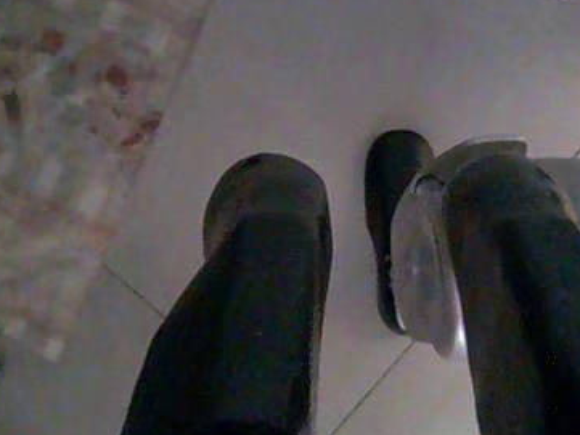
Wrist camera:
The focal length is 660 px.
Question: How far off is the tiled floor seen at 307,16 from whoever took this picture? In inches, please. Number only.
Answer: 23.9

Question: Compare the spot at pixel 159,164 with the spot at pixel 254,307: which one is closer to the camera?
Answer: spot at pixel 254,307

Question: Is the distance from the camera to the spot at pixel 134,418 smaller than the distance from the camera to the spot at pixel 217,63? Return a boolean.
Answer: True

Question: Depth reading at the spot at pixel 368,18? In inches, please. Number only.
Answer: 23.6

